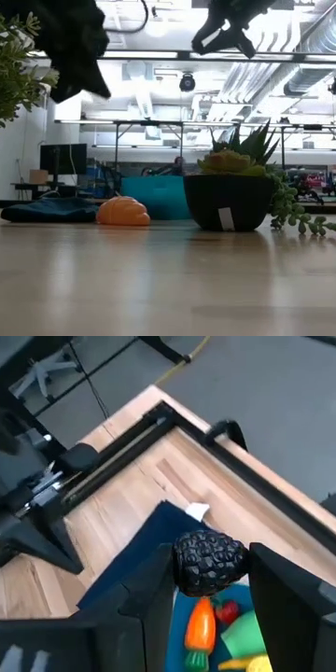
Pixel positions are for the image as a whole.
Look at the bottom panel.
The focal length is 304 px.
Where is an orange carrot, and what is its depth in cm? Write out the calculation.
Position in the image: (200, 622)
Endpoints: (185, 634), (216, 634)
Span in the image = 216 − 185 = 31 px
True span ≈ 4.0 cm
Depth = focal length × true span / span in the image = 304 × 4.0 / 31 = 39.2 cm
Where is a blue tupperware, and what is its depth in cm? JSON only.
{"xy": [182, 627], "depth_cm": 39.9}
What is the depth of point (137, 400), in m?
0.761
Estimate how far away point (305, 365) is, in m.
1.853
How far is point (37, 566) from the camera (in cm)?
59.3
